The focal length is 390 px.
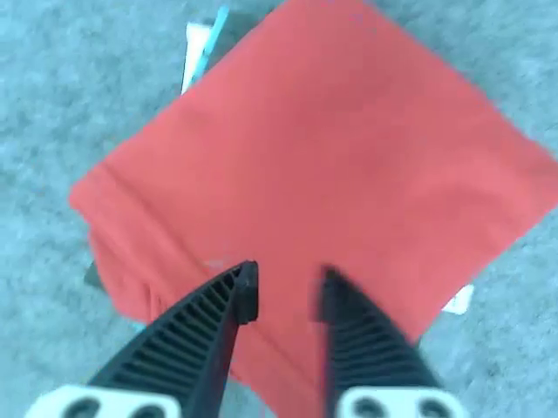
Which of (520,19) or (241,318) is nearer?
(241,318)

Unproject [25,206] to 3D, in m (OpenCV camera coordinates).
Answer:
(-0.152, -0.001, 0.229)

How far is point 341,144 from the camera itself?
20.8 centimetres

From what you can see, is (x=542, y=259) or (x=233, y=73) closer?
(x=233, y=73)

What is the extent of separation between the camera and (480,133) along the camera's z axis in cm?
21.5

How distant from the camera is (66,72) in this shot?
0.226 meters

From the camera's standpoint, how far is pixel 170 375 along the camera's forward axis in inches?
3.22

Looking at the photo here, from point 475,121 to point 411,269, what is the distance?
0.089 m

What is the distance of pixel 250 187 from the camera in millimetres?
203

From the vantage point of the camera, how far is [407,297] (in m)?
0.201

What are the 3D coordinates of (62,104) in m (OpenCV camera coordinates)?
(-0.130, -0.061, 0.227)

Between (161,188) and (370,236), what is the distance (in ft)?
0.362

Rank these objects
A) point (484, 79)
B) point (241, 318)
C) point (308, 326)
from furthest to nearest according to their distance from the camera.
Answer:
point (484, 79) > point (308, 326) > point (241, 318)

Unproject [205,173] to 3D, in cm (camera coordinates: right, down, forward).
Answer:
(-4.2, -1.8, 20.2)

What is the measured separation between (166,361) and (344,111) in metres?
0.161

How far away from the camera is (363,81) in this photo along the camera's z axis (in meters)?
0.212

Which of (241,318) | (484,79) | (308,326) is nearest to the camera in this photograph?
(241,318)

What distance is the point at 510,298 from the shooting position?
275 mm

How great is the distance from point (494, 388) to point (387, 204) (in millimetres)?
177

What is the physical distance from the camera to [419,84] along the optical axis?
21.5 centimetres

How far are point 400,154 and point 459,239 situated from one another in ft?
0.175

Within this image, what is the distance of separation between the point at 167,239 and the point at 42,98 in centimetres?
11.6

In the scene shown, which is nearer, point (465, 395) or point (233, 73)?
point (233, 73)
